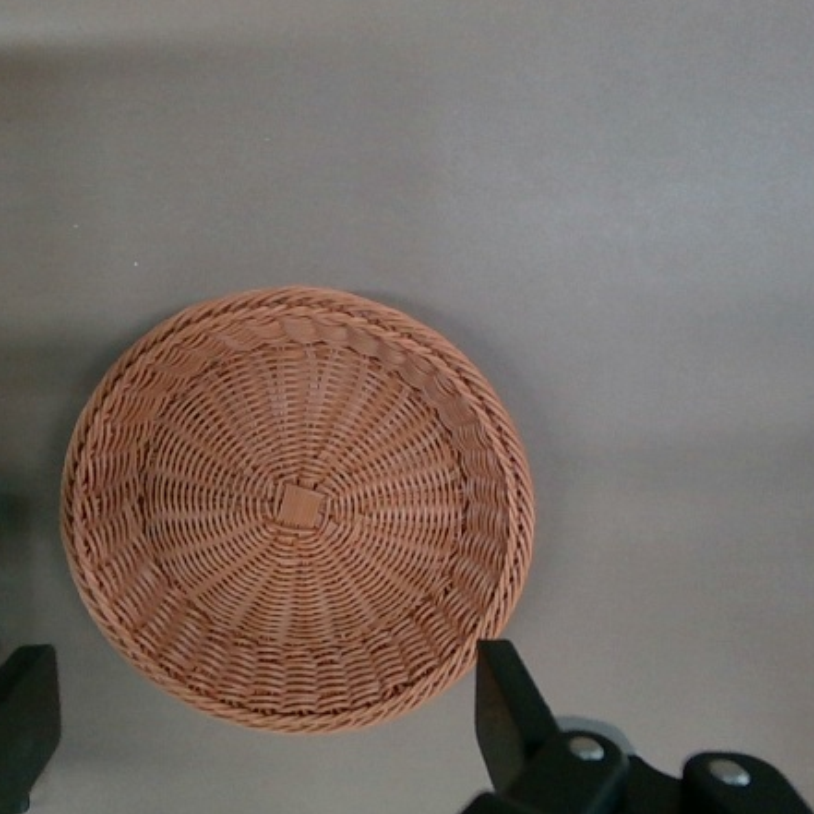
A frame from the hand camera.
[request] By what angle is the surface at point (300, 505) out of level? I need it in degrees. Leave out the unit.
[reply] 5
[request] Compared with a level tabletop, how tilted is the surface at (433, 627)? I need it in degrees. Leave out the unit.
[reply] 52
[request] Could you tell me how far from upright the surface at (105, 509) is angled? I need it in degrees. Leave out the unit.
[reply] 28
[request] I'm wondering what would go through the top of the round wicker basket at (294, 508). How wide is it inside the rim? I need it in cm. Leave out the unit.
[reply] 27.3
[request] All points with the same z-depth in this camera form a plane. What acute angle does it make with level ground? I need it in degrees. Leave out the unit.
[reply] 13
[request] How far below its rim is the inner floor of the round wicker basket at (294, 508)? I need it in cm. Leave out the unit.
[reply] 4.4
